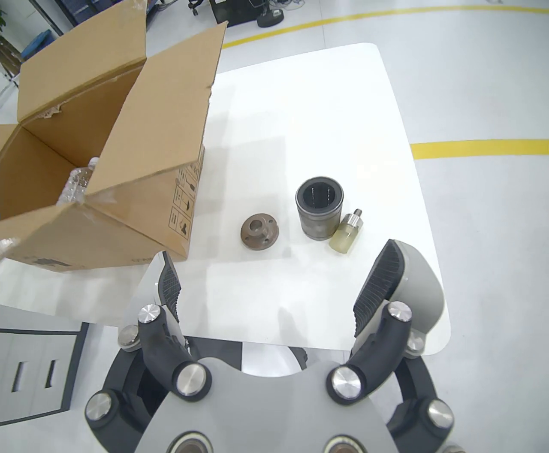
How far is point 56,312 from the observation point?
341 mm

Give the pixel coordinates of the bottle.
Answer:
(79, 180)

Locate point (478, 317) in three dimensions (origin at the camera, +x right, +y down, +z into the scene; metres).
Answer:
(0.721, 0.318, 0.671)

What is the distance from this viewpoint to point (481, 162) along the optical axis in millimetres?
880

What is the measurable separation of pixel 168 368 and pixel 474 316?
0.999 meters

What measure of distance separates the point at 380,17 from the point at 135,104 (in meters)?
2.370

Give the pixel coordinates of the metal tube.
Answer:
[320,208]

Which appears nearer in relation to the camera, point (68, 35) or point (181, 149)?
point (181, 149)

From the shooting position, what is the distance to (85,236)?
0.230 m

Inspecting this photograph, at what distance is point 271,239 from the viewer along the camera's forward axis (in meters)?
0.280

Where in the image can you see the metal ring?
(258,231)

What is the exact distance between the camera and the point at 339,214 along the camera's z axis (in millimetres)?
233

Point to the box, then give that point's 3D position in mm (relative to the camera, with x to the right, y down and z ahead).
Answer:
[164,129], at (-93, -83, 174)

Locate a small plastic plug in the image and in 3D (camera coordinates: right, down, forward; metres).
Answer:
[348, 231], at (0.092, 0.008, 0.249)

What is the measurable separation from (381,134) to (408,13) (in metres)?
2.259

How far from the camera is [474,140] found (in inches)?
36.61

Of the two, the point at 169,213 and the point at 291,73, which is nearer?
the point at 169,213

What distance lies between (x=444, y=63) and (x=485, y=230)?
45.39 inches

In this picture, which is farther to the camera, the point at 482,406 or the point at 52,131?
the point at 482,406

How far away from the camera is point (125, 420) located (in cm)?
5.7

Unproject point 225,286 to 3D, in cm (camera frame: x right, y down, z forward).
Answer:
(-6.1, 8.2, 27.6)

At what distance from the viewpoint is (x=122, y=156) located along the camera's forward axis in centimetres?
18.0
